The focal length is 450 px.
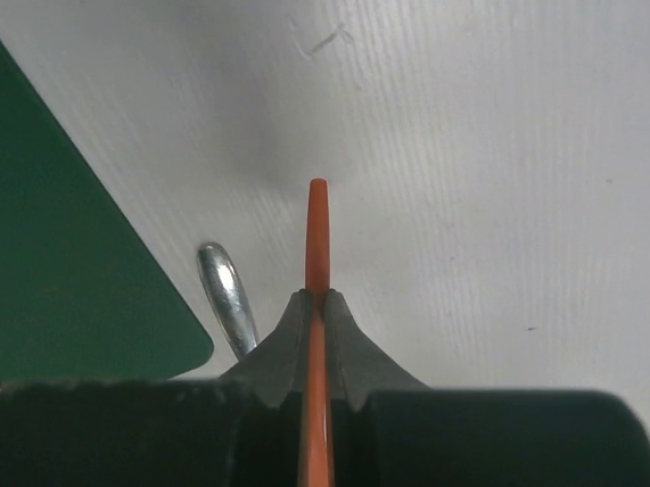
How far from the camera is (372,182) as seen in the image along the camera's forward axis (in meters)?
0.177

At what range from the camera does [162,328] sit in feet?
0.668

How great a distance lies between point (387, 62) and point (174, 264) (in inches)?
4.60

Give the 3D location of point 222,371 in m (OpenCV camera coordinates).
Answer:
(-0.052, 0.065, 0.224)

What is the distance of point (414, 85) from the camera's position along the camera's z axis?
0.159 metres

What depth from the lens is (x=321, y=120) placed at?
6.40 inches

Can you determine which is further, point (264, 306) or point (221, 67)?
point (264, 306)

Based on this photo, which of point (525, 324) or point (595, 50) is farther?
point (525, 324)

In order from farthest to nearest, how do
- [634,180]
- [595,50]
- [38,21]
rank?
[634,180]
[595,50]
[38,21]

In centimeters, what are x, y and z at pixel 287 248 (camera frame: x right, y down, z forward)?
(-1.6, 0.2, 19.0)

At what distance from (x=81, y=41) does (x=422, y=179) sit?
12.9 cm

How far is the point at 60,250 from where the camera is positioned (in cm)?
17.8

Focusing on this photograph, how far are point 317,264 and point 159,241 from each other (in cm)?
7.6

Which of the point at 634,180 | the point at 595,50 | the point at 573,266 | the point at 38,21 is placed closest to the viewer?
the point at 38,21

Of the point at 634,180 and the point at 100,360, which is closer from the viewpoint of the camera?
the point at 634,180

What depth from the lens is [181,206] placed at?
0.175 metres

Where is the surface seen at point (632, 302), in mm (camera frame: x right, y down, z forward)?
(157, 30, 225)

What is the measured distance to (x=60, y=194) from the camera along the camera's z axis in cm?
16.6

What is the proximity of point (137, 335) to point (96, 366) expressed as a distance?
29 millimetres

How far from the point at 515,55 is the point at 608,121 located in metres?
0.050

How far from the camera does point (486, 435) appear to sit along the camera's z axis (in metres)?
0.031

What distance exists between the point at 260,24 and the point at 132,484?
145mm

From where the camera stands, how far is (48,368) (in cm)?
20.8
